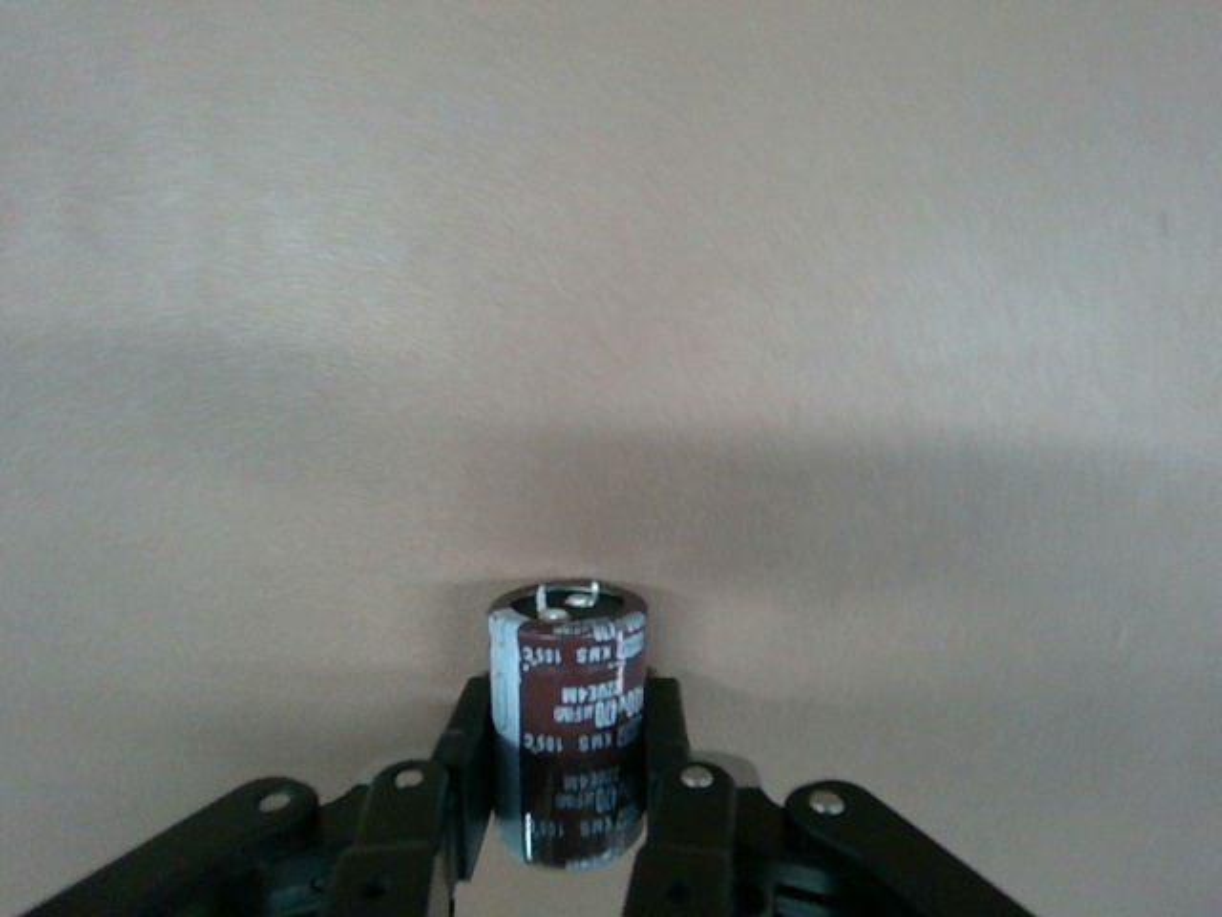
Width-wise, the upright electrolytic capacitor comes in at 0.027 metres.
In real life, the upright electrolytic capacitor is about 0.052 metres long.
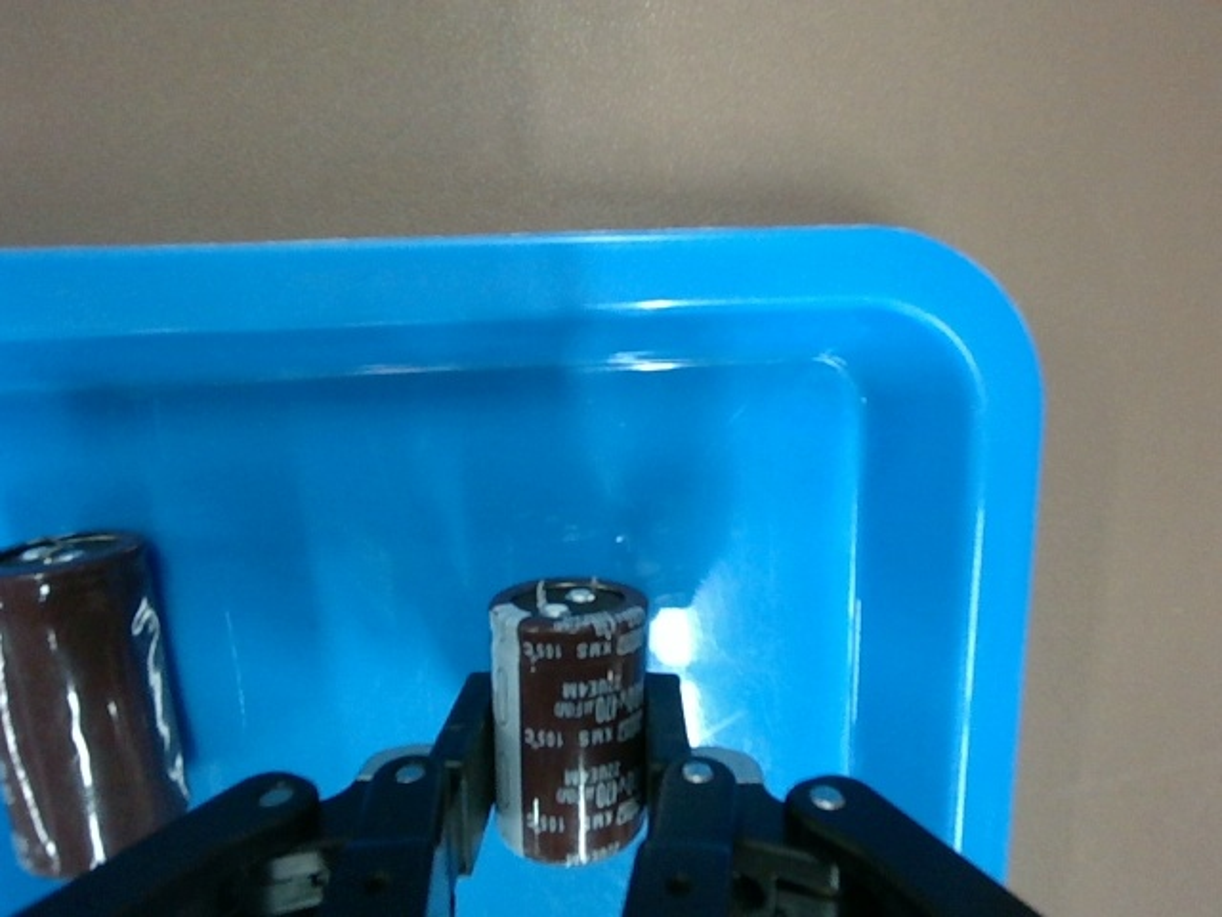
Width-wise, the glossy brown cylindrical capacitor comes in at 0.027 metres.
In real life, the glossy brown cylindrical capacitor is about 0.052 metres long.
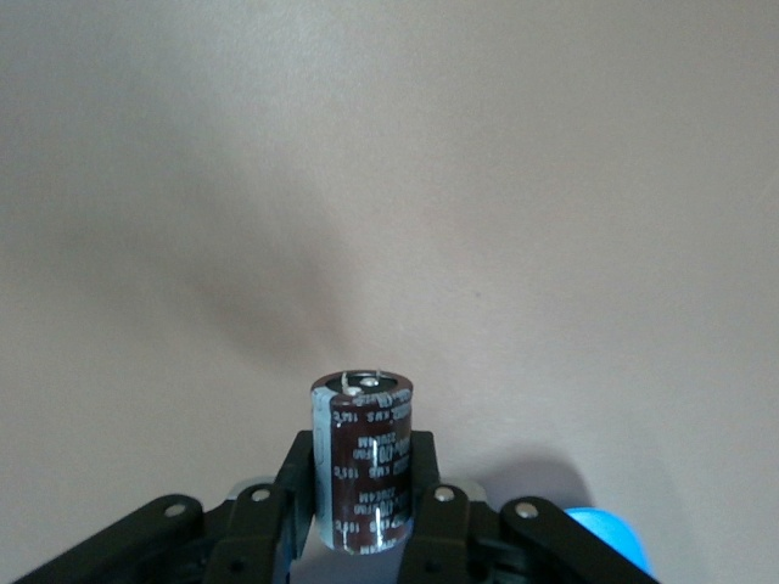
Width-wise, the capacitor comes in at 0.027 metres.
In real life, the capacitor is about 0.052 metres long.
